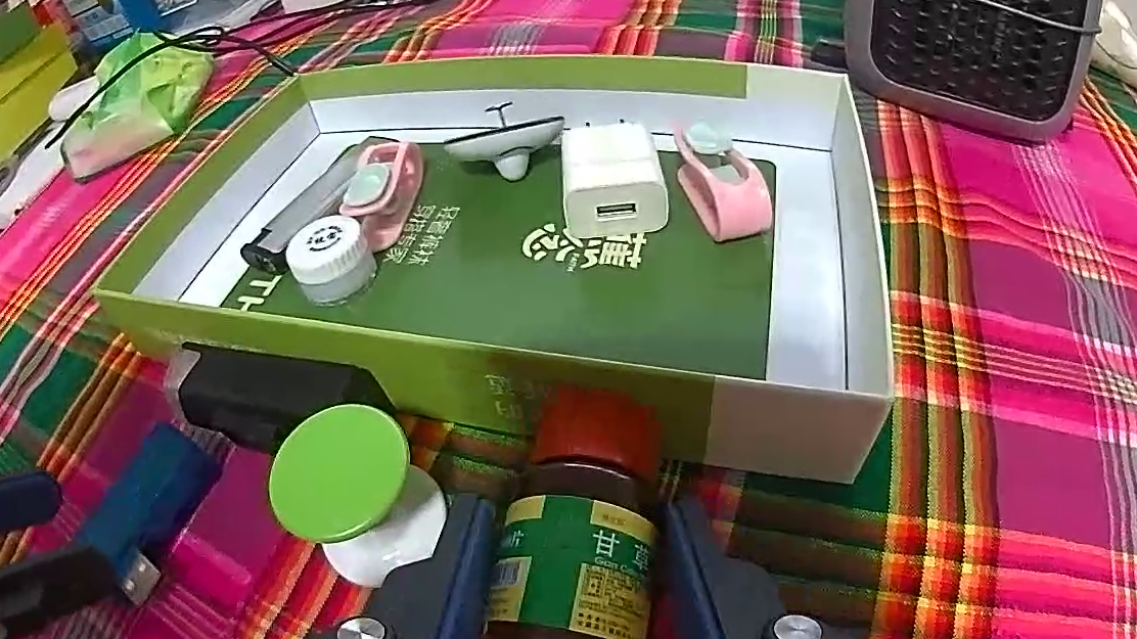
Assuming the lens faces north, is the white charger located at (614, 181) east or west of the green-topped knob located at (340, 477)?

East

Would a rightward swipe starting at the white charger located at (614, 181), as seen by the camera, head toward the green-topped knob located at (340, 477)?

No

In top-left-origin pixel coordinates, is the y of the brown medicine bottle located at (581, 554) minus the y of the white charger located at (614, 181) negative or positive?

Positive

